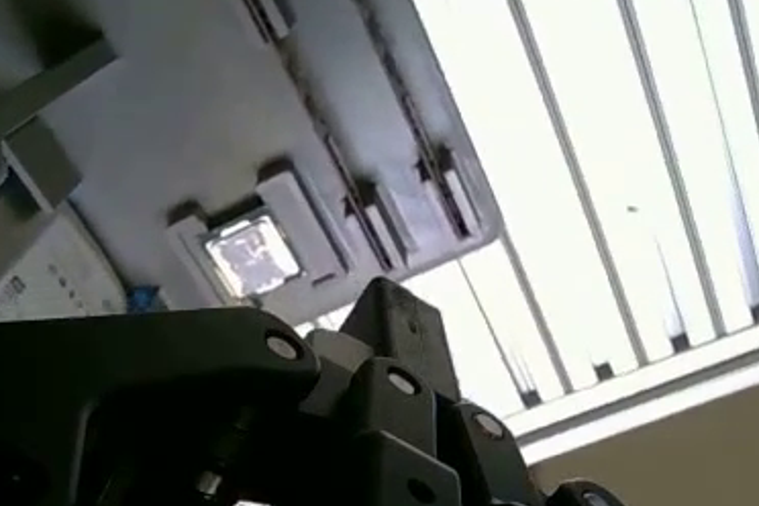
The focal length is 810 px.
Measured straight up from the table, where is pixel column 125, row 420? Approximately 10.6 in
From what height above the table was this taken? Approximately 13.5 in
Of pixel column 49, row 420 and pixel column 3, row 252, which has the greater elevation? Pixel column 49, row 420
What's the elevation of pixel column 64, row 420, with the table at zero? Approximately 11.0 in
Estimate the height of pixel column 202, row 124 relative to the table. Approximately 0.0 in
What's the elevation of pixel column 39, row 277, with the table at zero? Approximately 2.3 in
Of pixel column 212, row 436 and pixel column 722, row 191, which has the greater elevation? Pixel column 212, row 436
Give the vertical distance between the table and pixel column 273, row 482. Approximately 10.3 in
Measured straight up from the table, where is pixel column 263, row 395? Approximately 10.1 in
